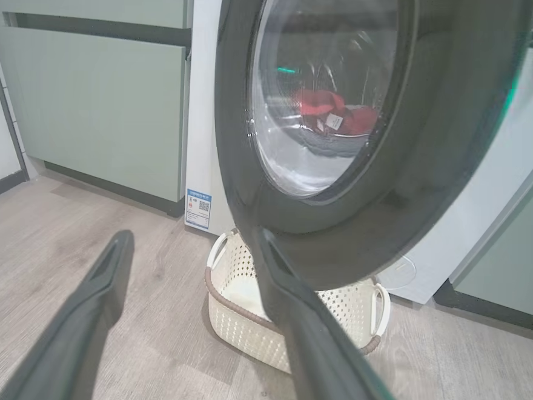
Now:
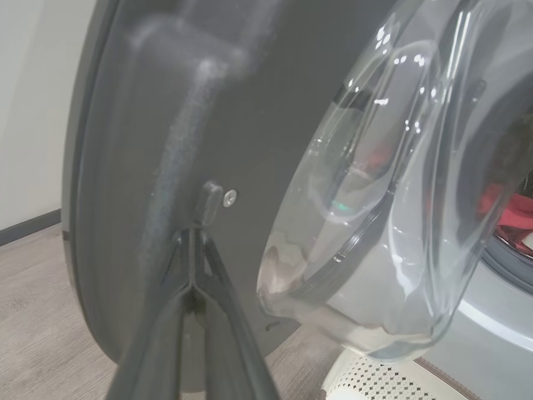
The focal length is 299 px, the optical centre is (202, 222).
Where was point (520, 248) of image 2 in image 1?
[323, 129]
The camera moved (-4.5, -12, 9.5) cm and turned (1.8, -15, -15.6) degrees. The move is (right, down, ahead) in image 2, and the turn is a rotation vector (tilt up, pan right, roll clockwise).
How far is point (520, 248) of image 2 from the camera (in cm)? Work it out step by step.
Match in image 1: (323, 129)
Lens distortion: too large to triangulate
Estimated depth ≈ 43.7 cm
